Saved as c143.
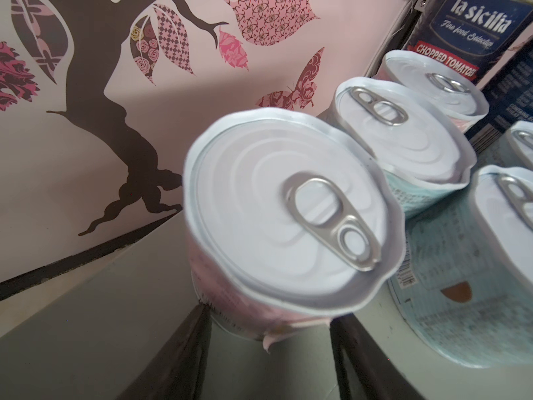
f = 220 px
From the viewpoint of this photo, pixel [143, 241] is 12 cm away.
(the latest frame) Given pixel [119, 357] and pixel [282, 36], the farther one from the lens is pixel [282, 36].
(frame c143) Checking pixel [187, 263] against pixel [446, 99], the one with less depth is pixel [187, 263].
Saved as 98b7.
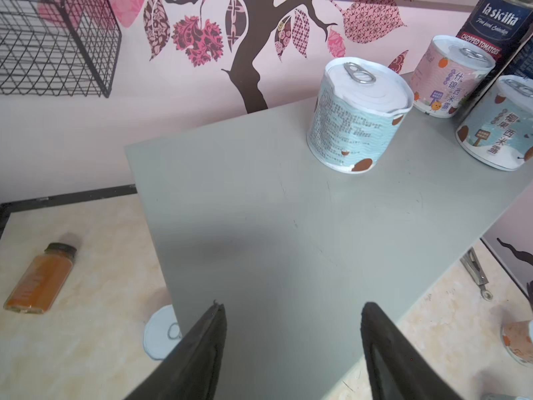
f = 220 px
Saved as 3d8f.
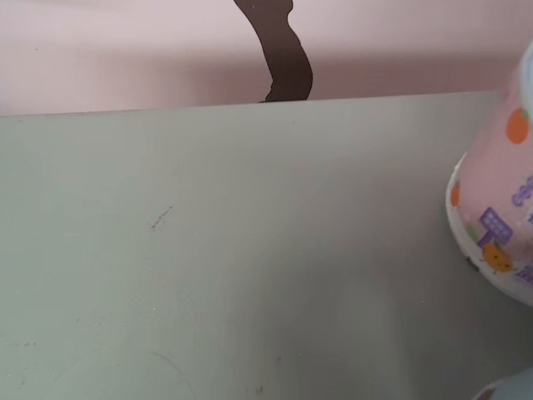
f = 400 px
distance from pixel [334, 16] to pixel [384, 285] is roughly 34 cm
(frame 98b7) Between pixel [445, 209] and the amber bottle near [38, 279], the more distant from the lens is the amber bottle near [38, 279].
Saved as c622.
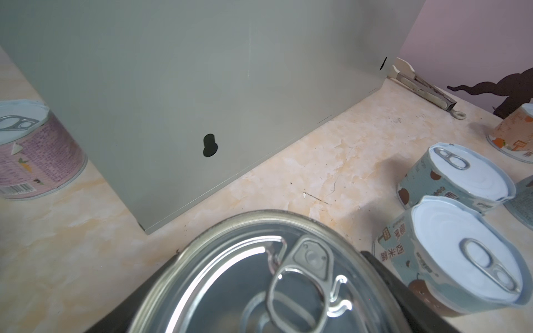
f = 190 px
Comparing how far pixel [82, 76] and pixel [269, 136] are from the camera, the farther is pixel [269, 136].
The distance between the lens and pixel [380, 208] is 22 cm.
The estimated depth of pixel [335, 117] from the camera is 34 cm.
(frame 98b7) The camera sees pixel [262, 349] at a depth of 12 cm.
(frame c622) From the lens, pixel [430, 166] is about 20 cm away.
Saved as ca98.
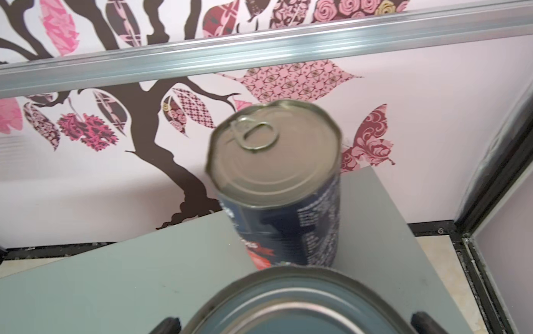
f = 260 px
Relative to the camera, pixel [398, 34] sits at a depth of 29 cm.
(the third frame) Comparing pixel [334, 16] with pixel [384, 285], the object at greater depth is pixel [334, 16].
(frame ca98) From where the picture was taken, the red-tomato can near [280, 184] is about 12 cm away.
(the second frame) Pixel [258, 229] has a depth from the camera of 16 cm.
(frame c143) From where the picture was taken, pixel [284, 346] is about 10 cm away.
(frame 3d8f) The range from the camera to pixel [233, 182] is 17 cm.
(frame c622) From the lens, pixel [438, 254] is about 13 cm away.
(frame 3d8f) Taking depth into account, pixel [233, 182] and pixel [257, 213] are 2 cm apart.
